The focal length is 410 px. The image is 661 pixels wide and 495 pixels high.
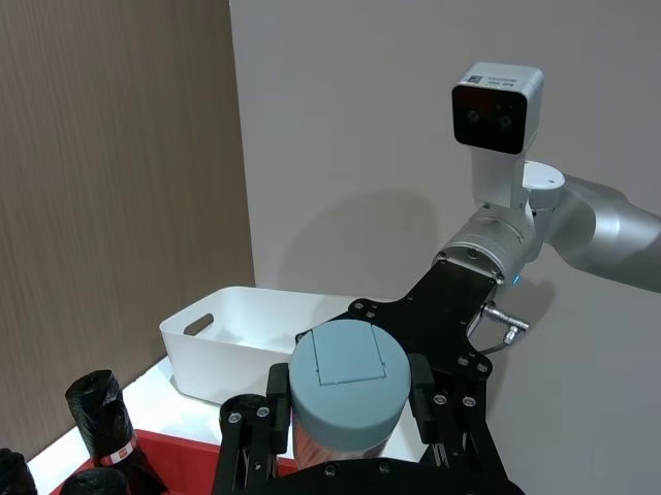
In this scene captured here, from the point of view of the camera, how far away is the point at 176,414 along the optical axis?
588 mm

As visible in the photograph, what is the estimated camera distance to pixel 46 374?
52.9 cm

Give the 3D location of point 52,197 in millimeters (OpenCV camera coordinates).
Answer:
(-366, -58, 526)

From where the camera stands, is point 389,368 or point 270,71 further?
point 270,71

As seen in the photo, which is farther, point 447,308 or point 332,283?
point 332,283

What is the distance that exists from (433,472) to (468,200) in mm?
770

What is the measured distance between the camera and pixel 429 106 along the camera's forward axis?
32.02 inches

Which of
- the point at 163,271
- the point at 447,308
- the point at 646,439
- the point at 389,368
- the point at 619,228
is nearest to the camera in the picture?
the point at 389,368

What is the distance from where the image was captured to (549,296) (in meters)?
0.838

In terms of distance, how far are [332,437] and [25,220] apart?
0.515 meters

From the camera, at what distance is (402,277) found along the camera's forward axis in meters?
0.928

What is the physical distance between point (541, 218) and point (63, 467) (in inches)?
24.23

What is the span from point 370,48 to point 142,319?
2.198 ft

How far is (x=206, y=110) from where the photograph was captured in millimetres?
833

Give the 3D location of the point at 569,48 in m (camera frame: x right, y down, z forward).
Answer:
(0.420, -0.342, 0.714)

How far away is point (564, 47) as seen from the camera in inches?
28.19

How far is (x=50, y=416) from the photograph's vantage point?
21.03 inches

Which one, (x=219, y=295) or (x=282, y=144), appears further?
(x=282, y=144)

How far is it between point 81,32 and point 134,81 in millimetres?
104

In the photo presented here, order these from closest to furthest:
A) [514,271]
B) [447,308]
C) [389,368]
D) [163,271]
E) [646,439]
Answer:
[389,368] → [447,308] → [514,271] → [163,271] → [646,439]

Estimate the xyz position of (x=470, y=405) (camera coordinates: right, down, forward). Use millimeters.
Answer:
(52, 62, 153)

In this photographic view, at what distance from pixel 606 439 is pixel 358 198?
0.757m

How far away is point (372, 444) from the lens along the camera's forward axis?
0.162 meters
